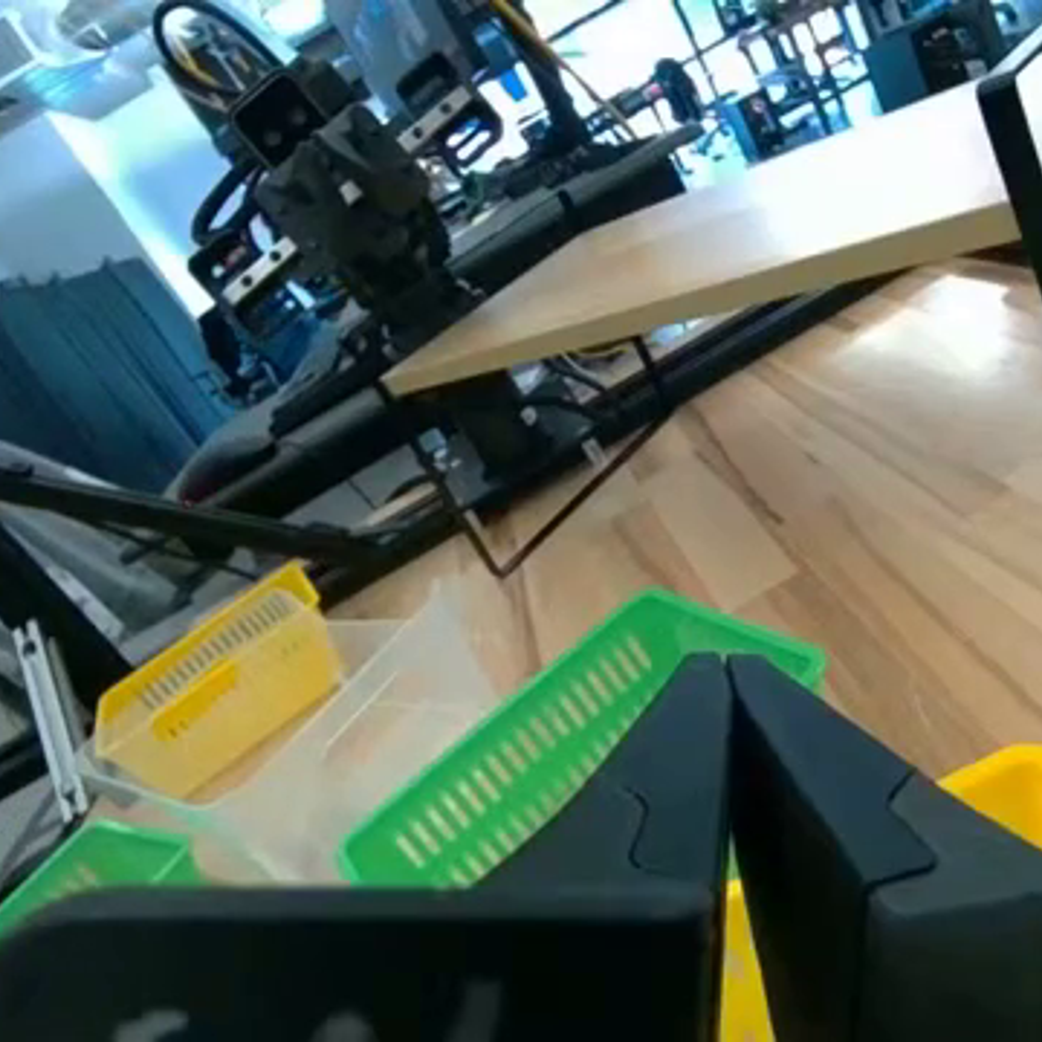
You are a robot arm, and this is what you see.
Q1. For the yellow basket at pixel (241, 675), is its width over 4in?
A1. No

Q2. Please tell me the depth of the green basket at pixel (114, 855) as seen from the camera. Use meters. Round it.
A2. Approx. 0.44m

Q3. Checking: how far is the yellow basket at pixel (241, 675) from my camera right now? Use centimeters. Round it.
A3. Approx. 57cm

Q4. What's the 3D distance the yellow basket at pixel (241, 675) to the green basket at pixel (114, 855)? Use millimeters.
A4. Approx. 144mm

